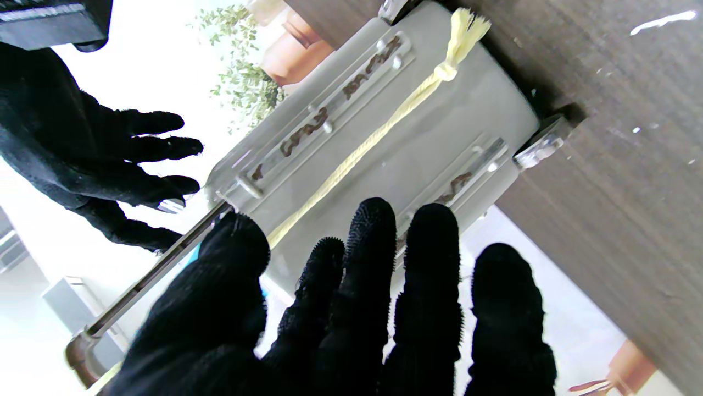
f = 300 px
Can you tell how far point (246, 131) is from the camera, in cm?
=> approximately 49.8 centimetres
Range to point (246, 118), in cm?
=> approximately 50.1 centimetres
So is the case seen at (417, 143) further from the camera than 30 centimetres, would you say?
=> no
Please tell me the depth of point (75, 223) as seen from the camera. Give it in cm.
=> approximately 43.7 centimetres
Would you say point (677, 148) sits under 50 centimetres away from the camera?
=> yes
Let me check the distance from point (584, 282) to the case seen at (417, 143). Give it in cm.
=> approximately 36.5 centimetres
